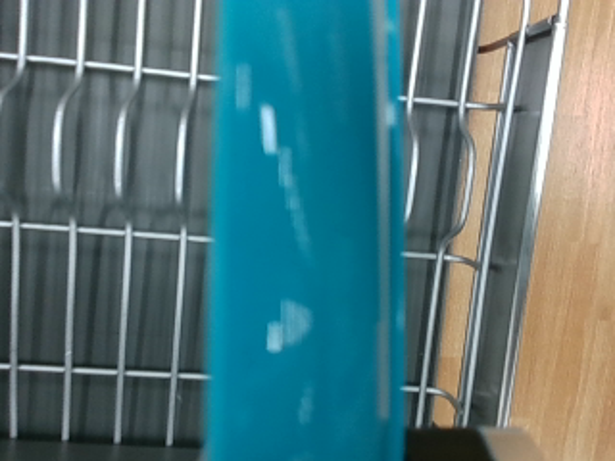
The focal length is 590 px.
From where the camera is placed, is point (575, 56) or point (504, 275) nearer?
point (504, 275)

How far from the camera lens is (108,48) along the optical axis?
0.341 meters

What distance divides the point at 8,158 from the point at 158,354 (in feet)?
0.475

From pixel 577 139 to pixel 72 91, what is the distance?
31.8 centimetres

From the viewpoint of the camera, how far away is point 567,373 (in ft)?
1.393

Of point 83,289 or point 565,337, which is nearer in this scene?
point 83,289

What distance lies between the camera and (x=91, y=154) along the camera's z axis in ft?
1.140

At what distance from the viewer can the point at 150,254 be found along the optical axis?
357 mm

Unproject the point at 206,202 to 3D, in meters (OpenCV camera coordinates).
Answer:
(-0.067, -0.016, 0.356)

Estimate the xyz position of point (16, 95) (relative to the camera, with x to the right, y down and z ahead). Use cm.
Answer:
(-17.3, -7.7, 34.0)

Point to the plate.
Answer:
[308,231]

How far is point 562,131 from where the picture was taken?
15.70 inches

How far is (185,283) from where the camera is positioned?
0.361 m

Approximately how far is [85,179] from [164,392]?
0.452 ft

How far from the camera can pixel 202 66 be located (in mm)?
346

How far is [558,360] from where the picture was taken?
42.3 cm

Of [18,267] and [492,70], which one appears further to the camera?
[492,70]

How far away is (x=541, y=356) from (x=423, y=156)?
175 mm
